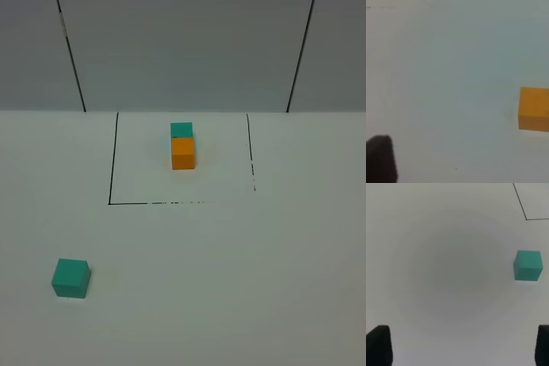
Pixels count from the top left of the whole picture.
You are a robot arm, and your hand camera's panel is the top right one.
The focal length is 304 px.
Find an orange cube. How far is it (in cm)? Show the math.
Position in the image: (535, 108)
Endpoints: (534, 130), (537, 88)
Span in the image = √((537 − 534)² + (130 − 88)²) = 42 px
Physical span ≈ 5.3 cm
Depth = focal length × physical span ÷ span in the image = 304 × 5.3 ÷ 42 = 38.4 cm
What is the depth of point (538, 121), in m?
0.37
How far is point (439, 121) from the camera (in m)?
0.40
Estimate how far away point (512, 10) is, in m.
0.52
